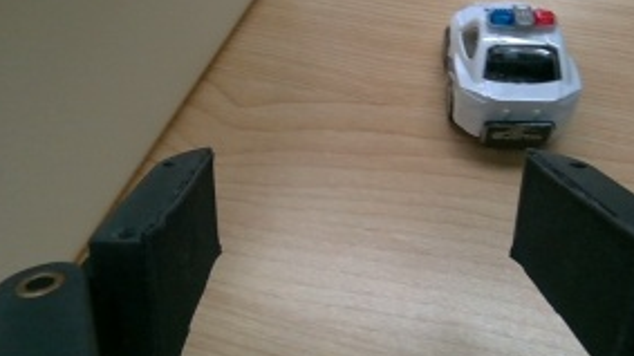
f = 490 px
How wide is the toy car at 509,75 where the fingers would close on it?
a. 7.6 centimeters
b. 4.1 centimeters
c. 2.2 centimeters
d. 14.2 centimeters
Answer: b.
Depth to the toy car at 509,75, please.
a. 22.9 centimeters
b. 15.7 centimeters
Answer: b.
